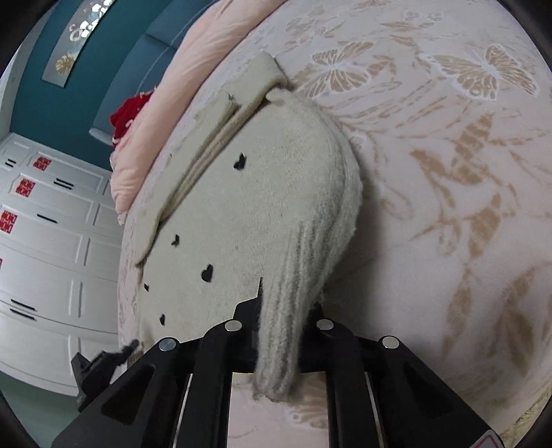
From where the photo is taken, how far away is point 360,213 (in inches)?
5.04

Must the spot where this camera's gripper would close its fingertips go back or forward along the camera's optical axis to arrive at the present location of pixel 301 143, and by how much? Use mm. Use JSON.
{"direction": "forward", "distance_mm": 39}

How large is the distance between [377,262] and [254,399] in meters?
0.146

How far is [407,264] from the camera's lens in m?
0.099

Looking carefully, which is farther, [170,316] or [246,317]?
[170,316]

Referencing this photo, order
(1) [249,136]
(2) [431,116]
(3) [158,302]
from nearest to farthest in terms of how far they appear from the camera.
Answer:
(2) [431,116] → (1) [249,136] → (3) [158,302]

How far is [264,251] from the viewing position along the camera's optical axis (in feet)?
0.537

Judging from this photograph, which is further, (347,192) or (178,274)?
(178,274)

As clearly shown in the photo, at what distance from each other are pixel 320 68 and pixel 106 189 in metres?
2.237

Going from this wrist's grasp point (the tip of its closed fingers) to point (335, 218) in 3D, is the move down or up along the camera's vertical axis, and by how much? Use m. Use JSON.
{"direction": "up", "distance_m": 0.044}

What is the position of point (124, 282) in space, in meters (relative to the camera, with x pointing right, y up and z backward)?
(-0.565, -0.187, -0.627)

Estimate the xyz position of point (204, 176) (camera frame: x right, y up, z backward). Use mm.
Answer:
(-105, 81, -292)

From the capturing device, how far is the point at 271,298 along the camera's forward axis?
0.091 meters

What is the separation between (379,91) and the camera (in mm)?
139

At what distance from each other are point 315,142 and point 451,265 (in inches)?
5.00

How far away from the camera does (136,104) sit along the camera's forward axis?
93.5 cm

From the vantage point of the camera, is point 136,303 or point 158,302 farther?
point 136,303

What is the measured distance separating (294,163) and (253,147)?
7.6 centimetres

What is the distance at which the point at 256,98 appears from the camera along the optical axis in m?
0.237

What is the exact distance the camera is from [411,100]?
0.382ft

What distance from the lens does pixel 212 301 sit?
0.195 m

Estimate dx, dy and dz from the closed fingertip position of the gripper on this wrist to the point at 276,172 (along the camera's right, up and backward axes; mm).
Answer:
(-2, 89, -52)

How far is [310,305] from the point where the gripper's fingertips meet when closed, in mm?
38

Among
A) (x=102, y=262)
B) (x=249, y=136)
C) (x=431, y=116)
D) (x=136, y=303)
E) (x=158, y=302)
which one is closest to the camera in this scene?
(x=431, y=116)

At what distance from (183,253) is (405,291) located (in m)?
0.259

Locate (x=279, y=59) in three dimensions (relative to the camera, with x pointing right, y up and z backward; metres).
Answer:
(0.004, 0.311, -0.294)

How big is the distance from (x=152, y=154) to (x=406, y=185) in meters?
0.987
